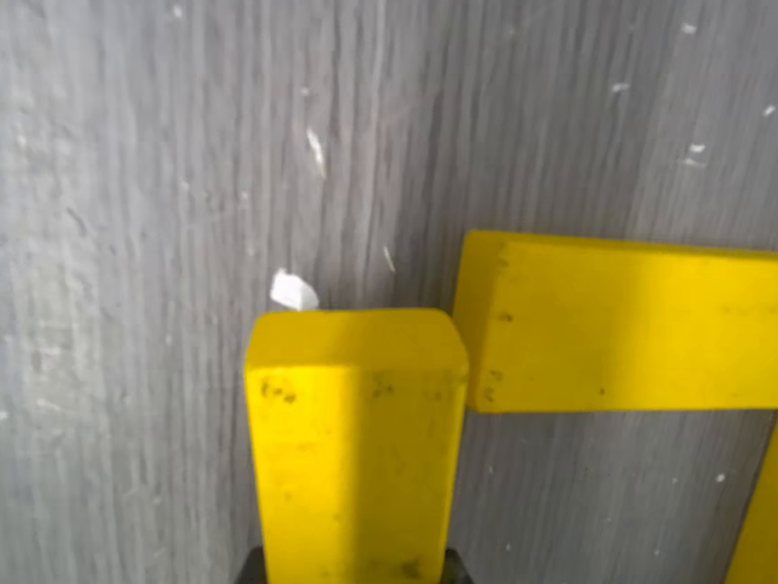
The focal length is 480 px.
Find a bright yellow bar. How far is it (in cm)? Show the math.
Position in the image: (349, 534)
Opposite edges: (261, 516), (449, 516)
Apparent span = 449 - 261 = 188 px
True span ≈ 2.8 cm
Distance = focal length * true span / apparent span = 480 * 2.8 / 188 = 7.1 cm
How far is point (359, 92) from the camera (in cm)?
8.1
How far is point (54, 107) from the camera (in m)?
0.073
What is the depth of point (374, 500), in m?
0.070
